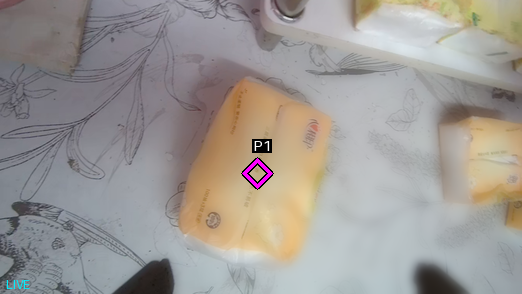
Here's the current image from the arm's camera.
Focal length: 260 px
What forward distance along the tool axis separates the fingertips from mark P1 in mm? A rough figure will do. about 109 mm
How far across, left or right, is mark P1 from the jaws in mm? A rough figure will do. 30 mm left
